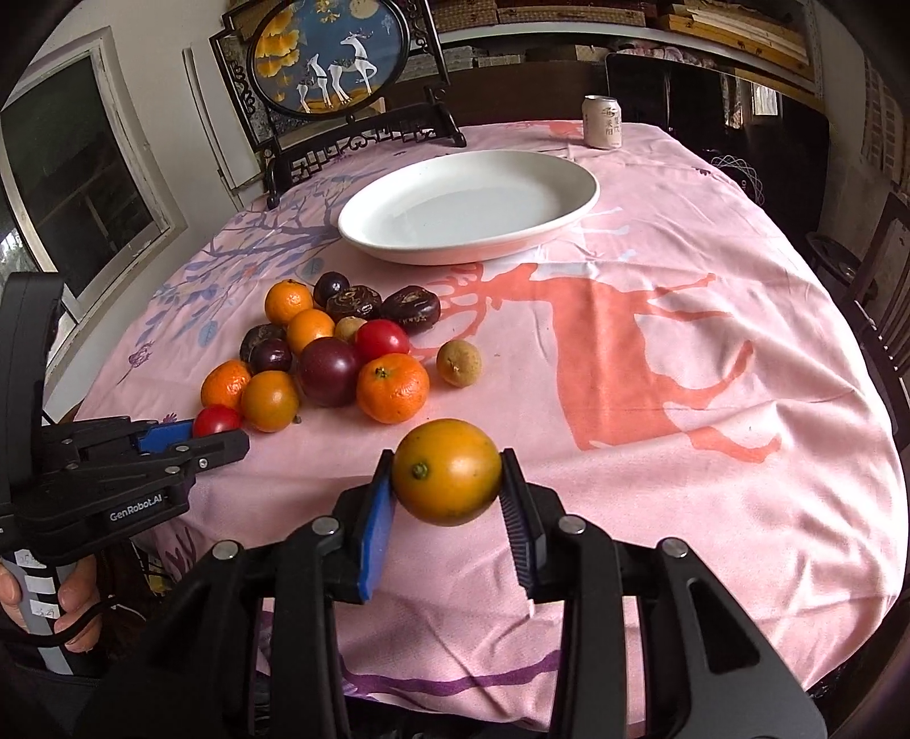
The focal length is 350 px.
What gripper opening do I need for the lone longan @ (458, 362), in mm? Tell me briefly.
The breadth of the lone longan @ (458, 362) is about 25 millimeters.

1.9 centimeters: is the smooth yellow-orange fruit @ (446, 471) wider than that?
Yes

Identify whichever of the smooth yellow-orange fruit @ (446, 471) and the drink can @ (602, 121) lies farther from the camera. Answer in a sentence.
Looking at the smooth yellow-orange fruit @ (446, 471) and the drink can @ (602, 121), the one further back is the drink can.

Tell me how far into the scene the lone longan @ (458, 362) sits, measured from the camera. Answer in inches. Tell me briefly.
The depth of the lone longan @ (458, 362) is 7.1 inches.

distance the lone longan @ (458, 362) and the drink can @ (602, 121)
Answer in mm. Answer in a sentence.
A string stretched from the lone longan @ (458, 362) to the drink can @ (602, 121) would measure 497 millimeters.

